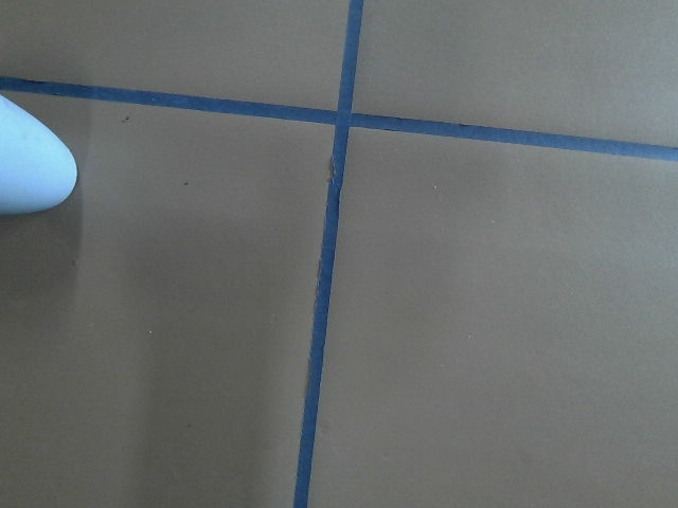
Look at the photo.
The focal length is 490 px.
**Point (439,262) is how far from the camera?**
Point (439,262) appears at a camera distance of 36.0 cm.

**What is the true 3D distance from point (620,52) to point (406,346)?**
Measured in 3D, the distance from point (620,52) to point (406,346) is 27.0 cm.

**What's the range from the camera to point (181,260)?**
The distance between the lens and point (181,260) is 35.9 cm.

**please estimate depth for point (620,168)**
The distance from the camera to point (620,168) is 36.2 cm.

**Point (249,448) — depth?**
Point (249,448) has a depth from the camera of 35.8 cm.

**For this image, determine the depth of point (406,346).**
From the lens, point (406,346) is about 35.9 cm away.

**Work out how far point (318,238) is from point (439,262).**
The actual distance between point (318,238) and point (439,262) is close to 9.1 cm.

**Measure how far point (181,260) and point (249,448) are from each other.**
Point (181,260) and point (249,448) are 14.6 cm apart.

